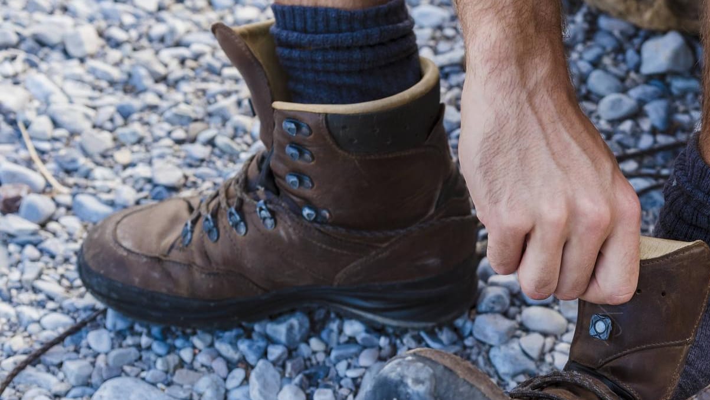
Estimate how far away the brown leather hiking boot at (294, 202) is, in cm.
163.2
